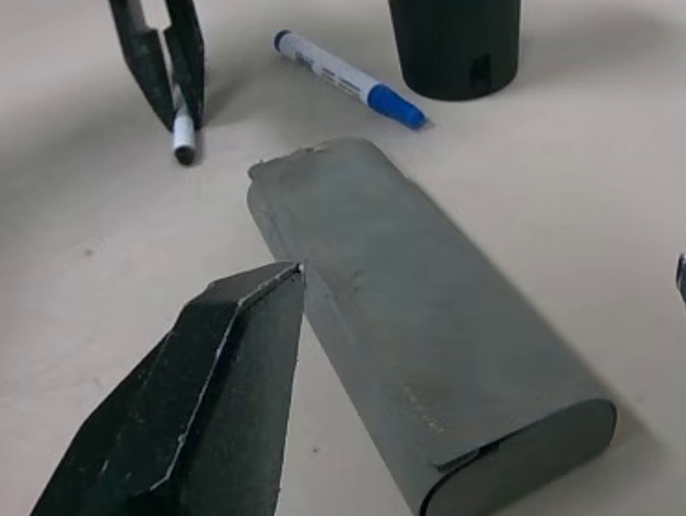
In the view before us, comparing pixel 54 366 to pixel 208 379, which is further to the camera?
pixel 54 366

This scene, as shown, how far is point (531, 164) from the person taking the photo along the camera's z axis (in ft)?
0.994

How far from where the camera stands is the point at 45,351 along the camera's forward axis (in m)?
0.267

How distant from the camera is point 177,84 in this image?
370mm

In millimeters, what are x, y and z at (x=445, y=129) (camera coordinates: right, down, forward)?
(48, -59, 334)

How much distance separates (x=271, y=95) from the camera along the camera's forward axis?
0.384m

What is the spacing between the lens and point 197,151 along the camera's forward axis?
354 millimetres

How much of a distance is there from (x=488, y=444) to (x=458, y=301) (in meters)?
0.054

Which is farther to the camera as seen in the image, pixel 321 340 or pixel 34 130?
pixel 34 130

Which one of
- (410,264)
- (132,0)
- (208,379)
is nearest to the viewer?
(208,379)

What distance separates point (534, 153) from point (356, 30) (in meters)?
0.168

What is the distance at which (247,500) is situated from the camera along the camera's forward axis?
0.260ft

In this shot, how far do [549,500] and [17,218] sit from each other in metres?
0.257

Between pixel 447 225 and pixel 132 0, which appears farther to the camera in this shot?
pixel 132 0

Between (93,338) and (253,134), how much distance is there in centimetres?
13.4

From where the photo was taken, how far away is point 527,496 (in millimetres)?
191

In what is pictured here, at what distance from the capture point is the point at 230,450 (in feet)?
0.242

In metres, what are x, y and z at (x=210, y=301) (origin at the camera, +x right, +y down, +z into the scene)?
(-0.014, 0.005, 0.083)

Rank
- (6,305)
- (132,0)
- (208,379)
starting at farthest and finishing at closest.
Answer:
(132,0)
(6,305)
(208,379)

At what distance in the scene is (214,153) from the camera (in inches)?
13.77

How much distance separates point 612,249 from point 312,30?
25.3cm

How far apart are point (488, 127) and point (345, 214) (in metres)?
0.106

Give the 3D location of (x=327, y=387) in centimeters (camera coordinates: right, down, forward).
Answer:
(-0.4, 4.0, 23.1)
